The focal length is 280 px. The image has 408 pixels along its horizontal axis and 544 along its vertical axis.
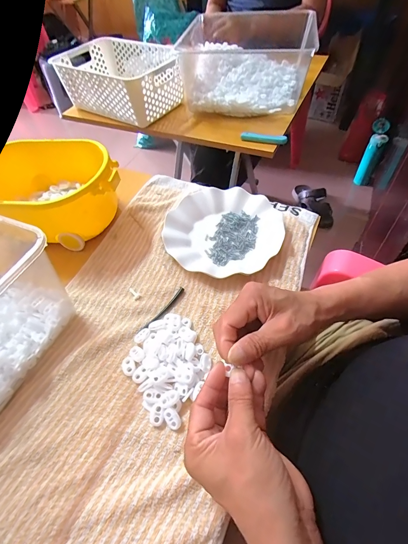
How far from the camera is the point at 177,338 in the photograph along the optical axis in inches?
13.72

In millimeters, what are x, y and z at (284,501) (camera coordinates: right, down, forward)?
(55, 157, 195)

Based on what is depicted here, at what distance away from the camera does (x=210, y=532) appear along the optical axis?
249 mm

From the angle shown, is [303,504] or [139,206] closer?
[303,504]

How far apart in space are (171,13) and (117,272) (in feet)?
4.546

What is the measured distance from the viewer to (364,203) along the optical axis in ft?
4.194

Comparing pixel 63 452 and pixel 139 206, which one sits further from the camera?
pixel 139 206

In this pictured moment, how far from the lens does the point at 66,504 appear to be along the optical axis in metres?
0.270

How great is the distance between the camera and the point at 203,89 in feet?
2.279

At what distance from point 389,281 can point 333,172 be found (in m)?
1.189

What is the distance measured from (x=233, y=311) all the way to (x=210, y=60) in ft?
2.541

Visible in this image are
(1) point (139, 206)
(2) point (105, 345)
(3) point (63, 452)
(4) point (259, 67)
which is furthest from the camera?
(4) point (259, 67)

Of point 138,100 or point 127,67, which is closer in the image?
point 138,100

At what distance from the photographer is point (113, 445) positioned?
295 mm

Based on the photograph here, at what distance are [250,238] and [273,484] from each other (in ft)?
1.050

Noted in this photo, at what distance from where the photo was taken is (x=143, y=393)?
31.7cm

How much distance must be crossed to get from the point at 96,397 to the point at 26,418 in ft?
0.258

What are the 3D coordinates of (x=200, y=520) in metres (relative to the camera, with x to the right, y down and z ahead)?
(-0.003, 0.223, 0.254)

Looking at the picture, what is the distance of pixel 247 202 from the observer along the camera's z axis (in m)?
0.482

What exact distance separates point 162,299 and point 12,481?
0.244m

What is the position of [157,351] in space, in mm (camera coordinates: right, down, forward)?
(-56, 95, 339)

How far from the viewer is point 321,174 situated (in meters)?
1.333

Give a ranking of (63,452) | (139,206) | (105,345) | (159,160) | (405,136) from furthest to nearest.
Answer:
1. (159,160)
2. (405,136)
3. (139,206)
4. (105,345)
5. (63,452)
